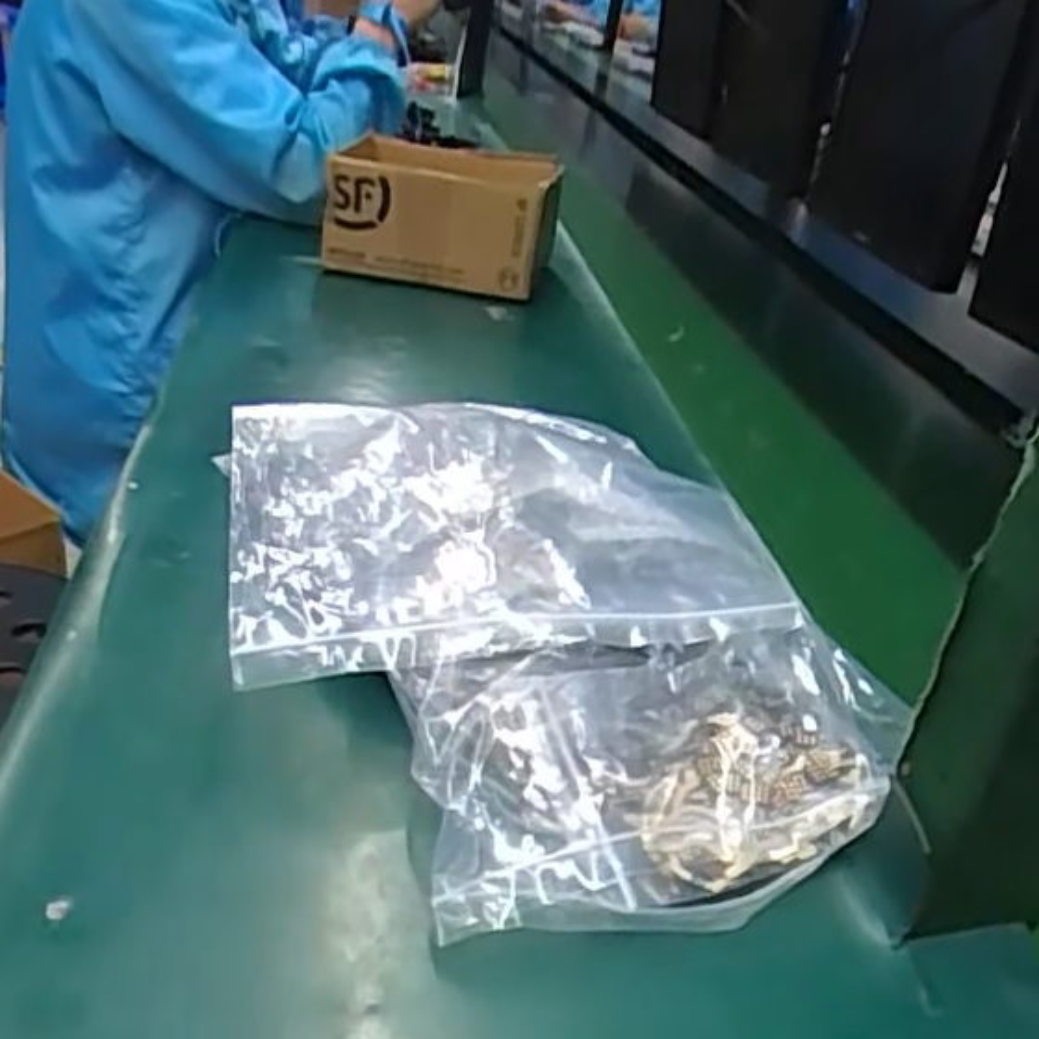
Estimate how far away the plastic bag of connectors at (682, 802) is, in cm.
40.0
